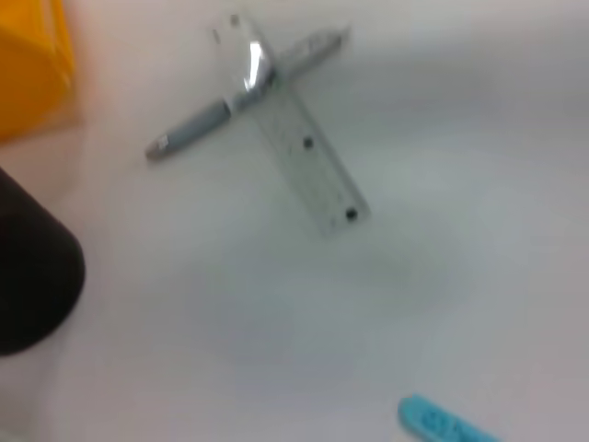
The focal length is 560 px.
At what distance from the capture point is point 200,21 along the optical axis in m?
0.378

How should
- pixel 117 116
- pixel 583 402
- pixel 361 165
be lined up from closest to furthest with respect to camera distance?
1. pixel 583 402
2. pixel 361 165
3. pixel 117 116

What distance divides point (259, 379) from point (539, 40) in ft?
0.834

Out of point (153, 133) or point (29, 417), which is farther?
point (153, 133)

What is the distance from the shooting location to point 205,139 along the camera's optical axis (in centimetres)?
33.0

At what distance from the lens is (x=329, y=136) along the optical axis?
32.0 centimetres

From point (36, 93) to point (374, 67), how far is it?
0.196m

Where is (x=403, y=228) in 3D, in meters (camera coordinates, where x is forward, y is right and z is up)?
(0.288, 0.059, -0.003)

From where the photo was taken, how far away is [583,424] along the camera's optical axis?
237 millimetres

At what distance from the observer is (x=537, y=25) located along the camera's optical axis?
341mm

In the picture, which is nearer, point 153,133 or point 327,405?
point 327,405

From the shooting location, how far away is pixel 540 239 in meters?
0.276

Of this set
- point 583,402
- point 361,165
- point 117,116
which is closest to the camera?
point 583,402

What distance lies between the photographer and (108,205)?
31.7 centimetres

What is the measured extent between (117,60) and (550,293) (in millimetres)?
292

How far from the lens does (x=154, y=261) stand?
11.68 inches

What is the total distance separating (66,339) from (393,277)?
6.52 inches

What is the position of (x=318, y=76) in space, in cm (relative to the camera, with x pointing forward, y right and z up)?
(34.2, 1.9, 8.9)

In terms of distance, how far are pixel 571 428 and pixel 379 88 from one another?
0.202 metres

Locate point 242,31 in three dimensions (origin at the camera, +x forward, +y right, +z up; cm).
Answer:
(36.1, -2.9, 12.3)

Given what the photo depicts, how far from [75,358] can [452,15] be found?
295 mm

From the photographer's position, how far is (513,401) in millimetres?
244

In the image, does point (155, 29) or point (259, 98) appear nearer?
point (259, 98)
